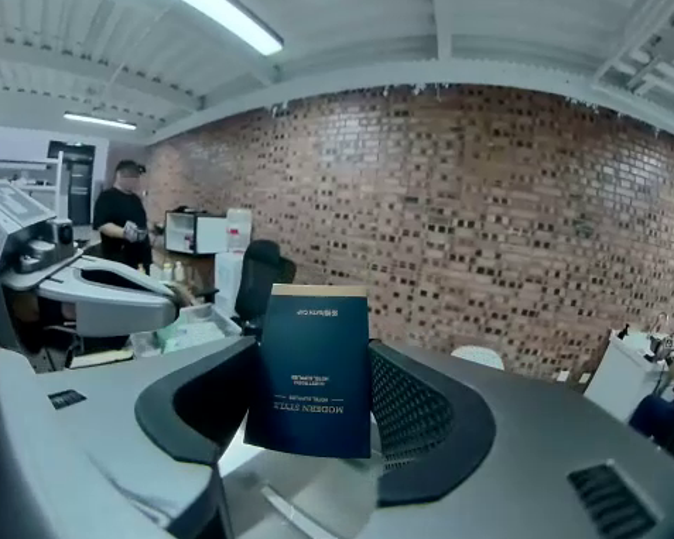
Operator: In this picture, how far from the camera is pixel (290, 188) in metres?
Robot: Relative to the camera, pixel (290, 188) sits at a depth of 2.31 m.
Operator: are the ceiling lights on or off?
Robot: on
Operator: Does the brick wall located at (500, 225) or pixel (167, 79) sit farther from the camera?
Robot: Of the brick wall located at (500, 225) and pixel (167, 79), the one with the larger depth is pixel (167, 79).
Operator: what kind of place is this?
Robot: an indoor workspace with a brick wall
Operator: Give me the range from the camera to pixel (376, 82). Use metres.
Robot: The camera's distance to pixel (376, 82) comes out to 1.71 m.
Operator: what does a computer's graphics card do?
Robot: it renders the images and video that get shown on the screen.
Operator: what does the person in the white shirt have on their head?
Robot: a dark cap, but their shirt is black
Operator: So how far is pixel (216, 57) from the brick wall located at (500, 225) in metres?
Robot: The Euclidean distance from pixel (216, 57) to the brick wall located at (500, 225) measures 4.03 m.
